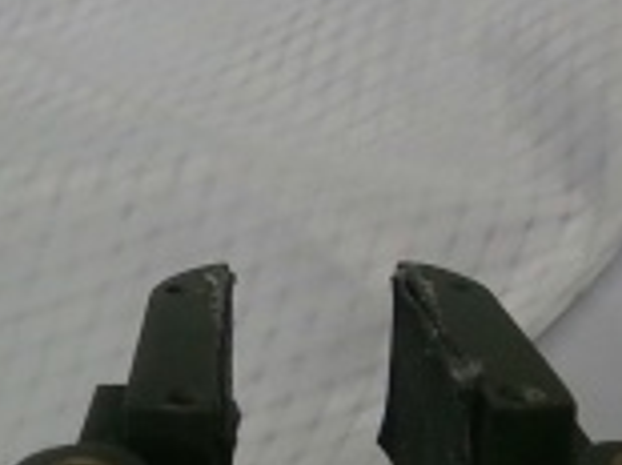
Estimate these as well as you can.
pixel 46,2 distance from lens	22 cm
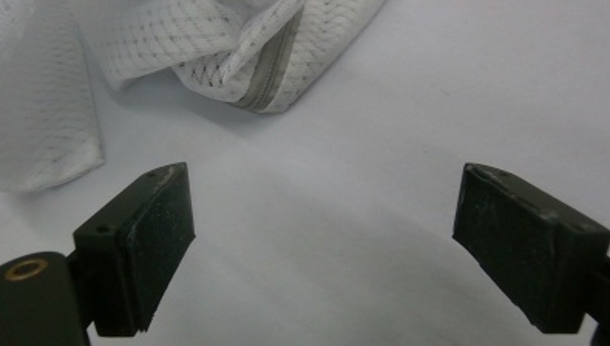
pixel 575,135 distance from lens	13 cm
